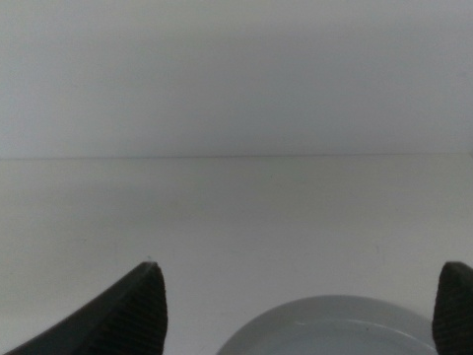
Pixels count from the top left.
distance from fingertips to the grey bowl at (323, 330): 240 millimeters
